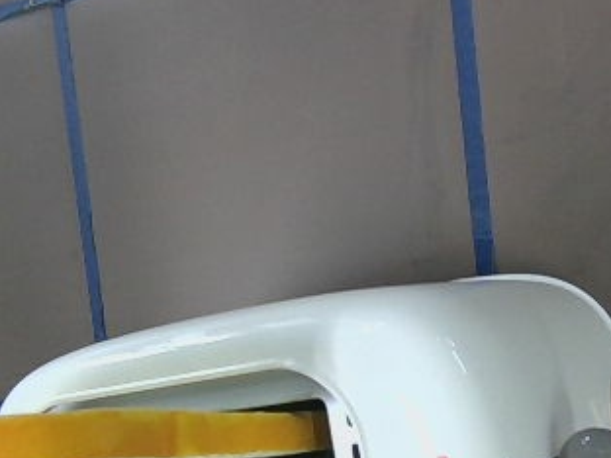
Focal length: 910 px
distance camera the spot at column 210, row 321
Options: 45.7 centimetres | 31.1 centimetres

31.1 centimetres

Depth reading at the spot at column 145, row 433?
Options: 96.4 centimetres | 49.3 centimetres | 25.2 centimetres

25.2 centimetres

What's the extra depth of the spot at column 28, row 167 beyond the spot at column 533, row 337?
Options: 48.2 centimetres | 27.4 centimetres

27.4 centimetres

